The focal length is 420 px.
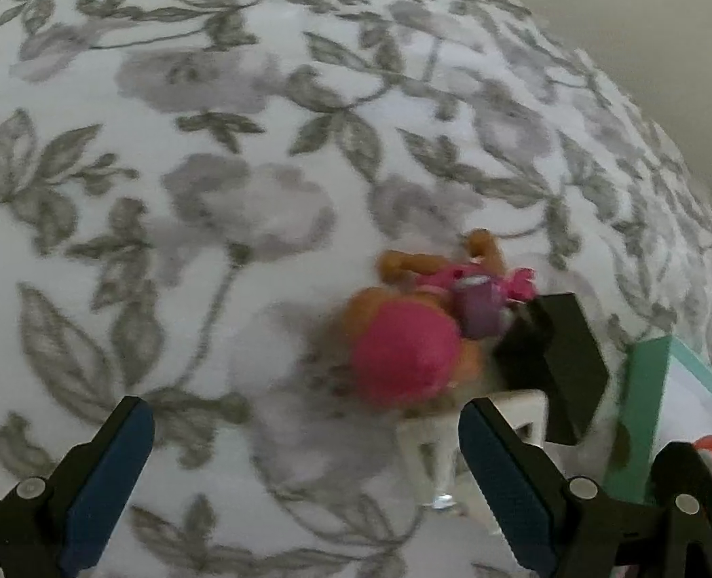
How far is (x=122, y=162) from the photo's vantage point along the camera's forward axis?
0.14 metres

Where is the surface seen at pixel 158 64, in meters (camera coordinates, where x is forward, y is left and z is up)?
(0.150, 0.084, 0.100)

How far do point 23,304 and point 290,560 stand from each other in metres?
0.13

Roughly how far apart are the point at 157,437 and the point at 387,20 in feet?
0.82

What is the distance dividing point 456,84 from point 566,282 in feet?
0.41

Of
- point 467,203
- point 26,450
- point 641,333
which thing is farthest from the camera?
point 641,333

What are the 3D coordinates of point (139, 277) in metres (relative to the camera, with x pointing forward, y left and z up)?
(0.133, 0.076, 0.004)

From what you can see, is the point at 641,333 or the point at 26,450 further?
the point at 641,333

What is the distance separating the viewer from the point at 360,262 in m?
0.16

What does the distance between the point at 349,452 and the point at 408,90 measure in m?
0.17

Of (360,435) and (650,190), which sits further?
(650,190)

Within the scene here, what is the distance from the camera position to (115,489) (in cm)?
7.4

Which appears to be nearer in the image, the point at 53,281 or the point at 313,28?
the point at 53,281

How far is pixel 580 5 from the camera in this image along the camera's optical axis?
0.29 meters

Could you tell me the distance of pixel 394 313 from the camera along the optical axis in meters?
0.13

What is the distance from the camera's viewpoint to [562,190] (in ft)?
0.72

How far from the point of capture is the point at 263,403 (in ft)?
0.45

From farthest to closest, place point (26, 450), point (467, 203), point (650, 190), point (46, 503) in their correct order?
point (650, 190), point (467, 203), point (26, 450), point (46, 503)

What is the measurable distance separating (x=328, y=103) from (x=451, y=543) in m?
0.20

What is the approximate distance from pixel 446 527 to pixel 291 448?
0.07 meters

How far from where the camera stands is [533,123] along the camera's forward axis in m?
0.22

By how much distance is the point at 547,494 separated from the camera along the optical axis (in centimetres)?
7.3

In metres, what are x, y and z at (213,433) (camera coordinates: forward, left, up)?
(0.128, 0.047, -0.049)
